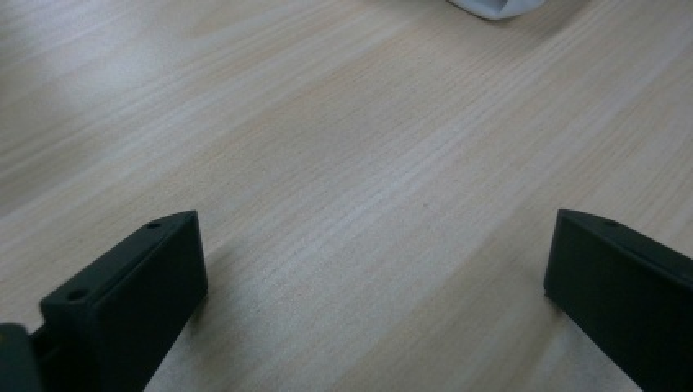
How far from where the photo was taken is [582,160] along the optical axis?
0.123 meters

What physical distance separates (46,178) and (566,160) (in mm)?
177

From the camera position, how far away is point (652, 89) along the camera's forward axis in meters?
0.140

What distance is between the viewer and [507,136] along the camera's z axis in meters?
0.128

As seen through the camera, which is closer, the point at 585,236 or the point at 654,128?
the point at 585,236

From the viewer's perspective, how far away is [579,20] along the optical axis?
159 millimetres

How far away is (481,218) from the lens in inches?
4.43

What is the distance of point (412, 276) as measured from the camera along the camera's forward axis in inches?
4.07

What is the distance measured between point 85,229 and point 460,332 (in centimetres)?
11.6

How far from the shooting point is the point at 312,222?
11.1 centimetres

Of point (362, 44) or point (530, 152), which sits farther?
point (362, 44)

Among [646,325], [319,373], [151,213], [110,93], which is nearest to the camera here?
[646,325]

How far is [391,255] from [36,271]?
104mm

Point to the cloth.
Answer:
(491,5)

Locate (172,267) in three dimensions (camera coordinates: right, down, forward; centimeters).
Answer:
(-3.5, 1.4, 7.1)

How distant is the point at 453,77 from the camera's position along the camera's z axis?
0.142 m

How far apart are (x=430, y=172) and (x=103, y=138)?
0.116 m

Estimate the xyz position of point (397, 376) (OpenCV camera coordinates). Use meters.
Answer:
(0.013, 0.046, 0.091)
